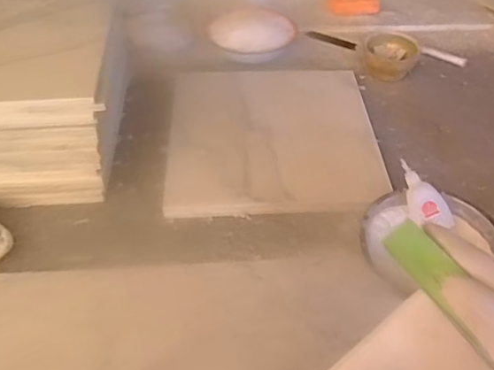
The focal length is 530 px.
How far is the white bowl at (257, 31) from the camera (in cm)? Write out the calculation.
Edge pixels: (208, 34), (296, 34)
Actual span ≈ 16.1 cm
Span in the image = 296 - 208 = 88 px
Depth = focal length × actual span / span in the image = 530 × 16.1 / 88 = 97.0 cm
